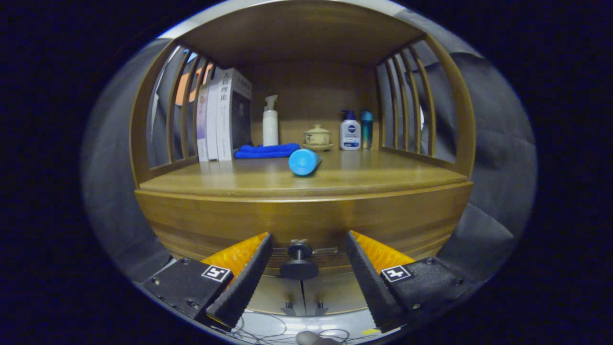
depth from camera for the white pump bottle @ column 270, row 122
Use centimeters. 39.7 centimeters.
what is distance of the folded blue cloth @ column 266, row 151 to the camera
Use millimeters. 330 millimeters.
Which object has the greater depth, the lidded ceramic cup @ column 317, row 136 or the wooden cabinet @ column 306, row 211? The lidded ceramic cup.
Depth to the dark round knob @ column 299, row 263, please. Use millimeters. 101 millimeters.
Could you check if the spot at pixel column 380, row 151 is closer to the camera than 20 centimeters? No.
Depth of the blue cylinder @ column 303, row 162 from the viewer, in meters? 0.169 meters.
